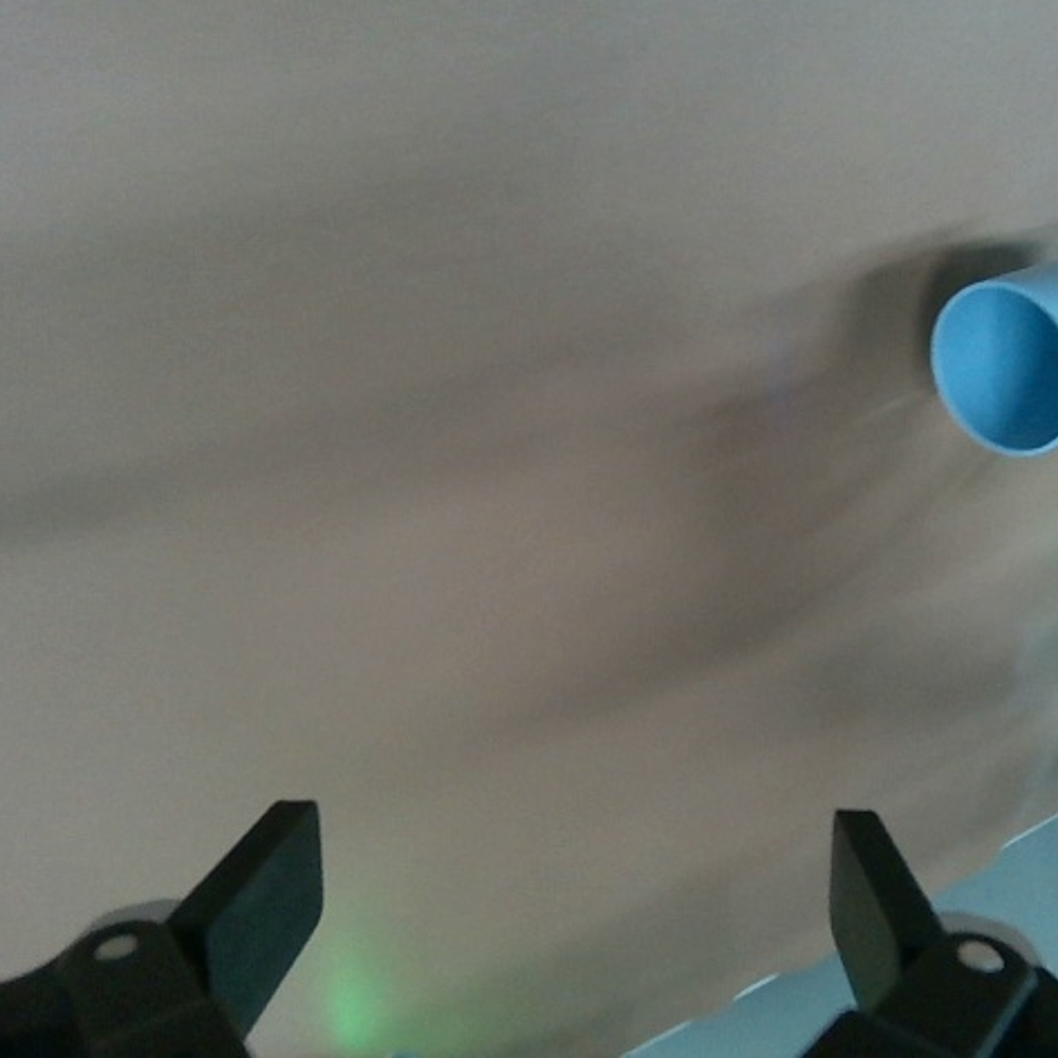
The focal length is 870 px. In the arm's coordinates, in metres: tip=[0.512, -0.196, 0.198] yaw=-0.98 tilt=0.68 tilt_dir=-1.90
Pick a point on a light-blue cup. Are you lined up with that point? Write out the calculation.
Light-blue cup: at (1041, 350)
Spot straight below the gripper: (356, 415)
Error right in the picture ≈ 0.309 m
Error up in the picture ≈ -0.023 m (measured parallel to the ground, though from here the point appears above the landing spot)
Picture right, in the arm's axes = (cos(yaw), sin(yaw)) = (cos(-0.98), sin(-0.98)) = (0.557, -0.830)
Picture up, in the arm's axes = (-sin(yaw), cos(yaw)) = (0.830, 0.557)
Move = error right × picture right + error up × picture up = 0.309 × (0.557, -0.830) + (-0.023) × (0.830, 0.557) = (0.153, -0.269) m
Goal = tip + move = (0.512, -0.196) + (0.153, -0.269) = (0.665, -0.465) m
Distance to move = √(0.153² + (-0.269)²) = 0.309 m
Lined up (within 0.02 m)? 0.309 ≥ 0.02, so no
